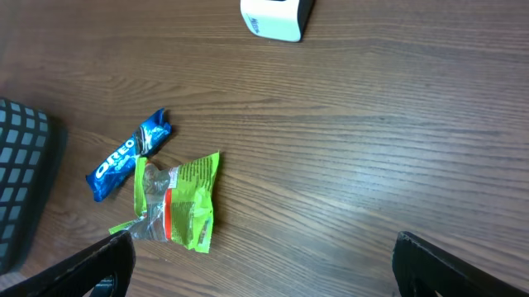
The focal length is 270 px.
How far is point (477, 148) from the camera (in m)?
0.293
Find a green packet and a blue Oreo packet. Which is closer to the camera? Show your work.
Green packet: pixel (173, 206), depth ≈ 37.4 cm
Blue Oreo packet: pixel (114, 169), depth ≈ 44.9 cm
Compare the depths: 37.4 < 44.9
Answer: green packet
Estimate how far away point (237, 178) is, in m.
0.398
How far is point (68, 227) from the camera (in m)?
0.520
